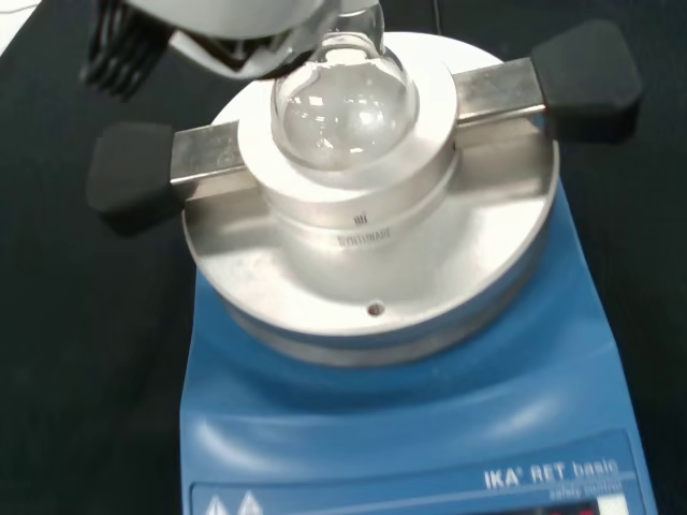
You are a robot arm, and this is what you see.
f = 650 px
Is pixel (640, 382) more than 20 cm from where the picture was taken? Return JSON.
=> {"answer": true}
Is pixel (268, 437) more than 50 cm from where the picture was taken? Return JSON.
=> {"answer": false}
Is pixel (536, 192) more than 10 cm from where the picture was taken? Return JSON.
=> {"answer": true}
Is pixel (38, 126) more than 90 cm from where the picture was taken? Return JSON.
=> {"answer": false}
